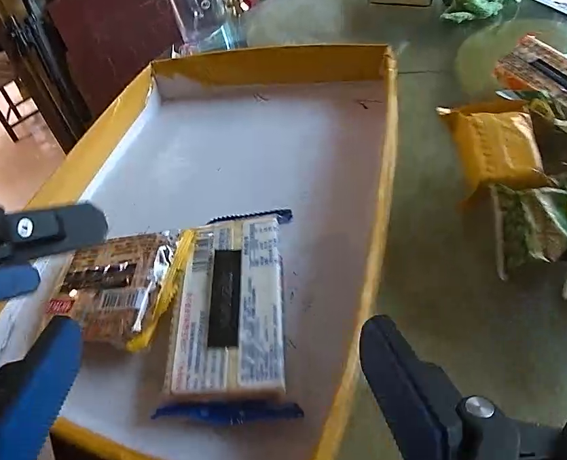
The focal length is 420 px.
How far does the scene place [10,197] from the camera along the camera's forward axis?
1.759 meters

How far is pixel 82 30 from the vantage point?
1.095 meters

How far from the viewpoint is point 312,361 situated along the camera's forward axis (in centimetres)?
19.1

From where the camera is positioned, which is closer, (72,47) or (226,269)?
(226,269)

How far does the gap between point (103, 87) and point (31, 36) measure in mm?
306

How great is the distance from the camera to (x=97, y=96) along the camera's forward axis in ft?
4.067

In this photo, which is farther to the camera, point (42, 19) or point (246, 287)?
point (42, 19)

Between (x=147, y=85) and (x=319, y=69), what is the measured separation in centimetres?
16.3

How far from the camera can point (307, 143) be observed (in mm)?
299

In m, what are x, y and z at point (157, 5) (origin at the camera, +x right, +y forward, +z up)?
(-0.386, 1.166, 0.730)

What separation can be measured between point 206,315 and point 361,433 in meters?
0.104

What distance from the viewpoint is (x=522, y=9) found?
434mm

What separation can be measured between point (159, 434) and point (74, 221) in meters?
0.110

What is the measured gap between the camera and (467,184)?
0.234m

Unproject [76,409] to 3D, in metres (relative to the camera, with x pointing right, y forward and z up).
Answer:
(-0.108, 0.190, -0.099)

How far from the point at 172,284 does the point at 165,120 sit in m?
0.203

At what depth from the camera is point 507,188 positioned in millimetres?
210

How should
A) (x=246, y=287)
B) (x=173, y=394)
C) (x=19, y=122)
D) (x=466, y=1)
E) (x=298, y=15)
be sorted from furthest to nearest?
(x=19, y=122)
(x=298, y=15)
(x=466, y=1)
(x=246, y=287)
(x=173, y=394)

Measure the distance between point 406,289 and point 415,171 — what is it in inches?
4.17

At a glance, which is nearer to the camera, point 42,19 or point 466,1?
point 466,1

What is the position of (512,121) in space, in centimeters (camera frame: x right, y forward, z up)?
(15.1, 23.6, 6.7)

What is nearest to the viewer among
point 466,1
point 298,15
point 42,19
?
point 466,1

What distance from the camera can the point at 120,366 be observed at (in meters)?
0.206
